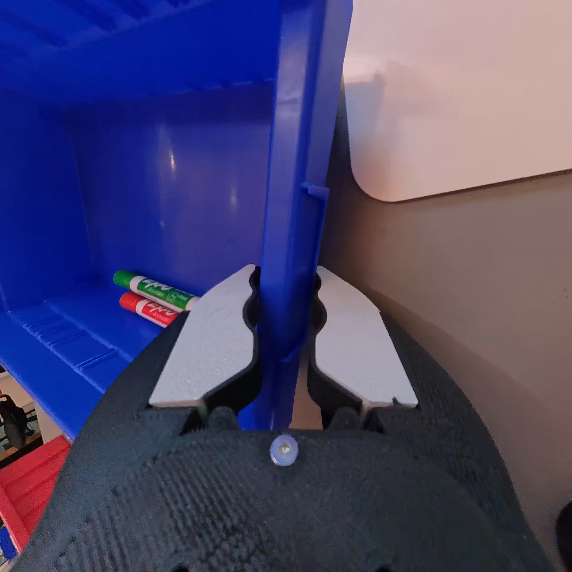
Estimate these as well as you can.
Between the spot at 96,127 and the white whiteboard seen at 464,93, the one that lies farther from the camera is the spot at 96,127.
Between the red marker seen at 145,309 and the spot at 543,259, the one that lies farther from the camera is the red marker seen at 145,309.
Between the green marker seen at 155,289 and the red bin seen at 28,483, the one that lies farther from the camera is the red bin.
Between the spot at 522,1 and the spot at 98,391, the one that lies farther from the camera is the spot at 98,391.
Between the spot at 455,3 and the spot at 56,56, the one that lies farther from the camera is the spot at 56,56.
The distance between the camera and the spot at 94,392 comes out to 15.8 centimetres.
